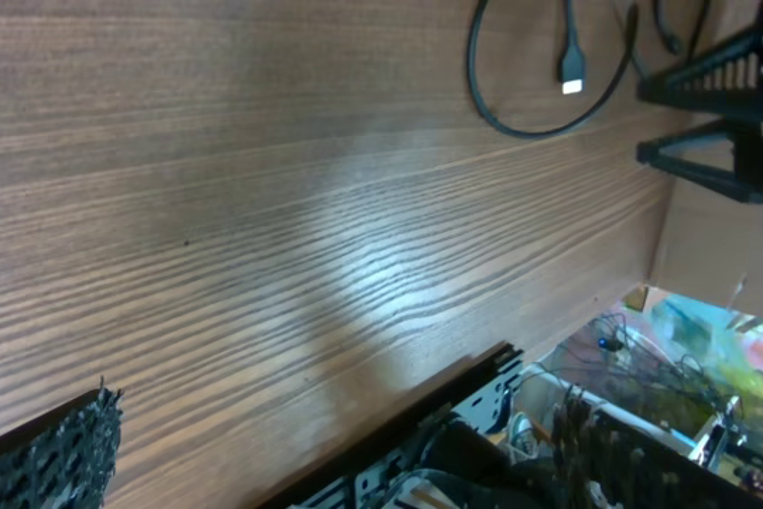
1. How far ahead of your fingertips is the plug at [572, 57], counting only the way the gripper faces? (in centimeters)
36.8
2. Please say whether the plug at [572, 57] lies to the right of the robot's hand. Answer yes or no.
Yes.
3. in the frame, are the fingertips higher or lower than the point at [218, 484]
Higher.
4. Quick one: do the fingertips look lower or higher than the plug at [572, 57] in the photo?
Lower.
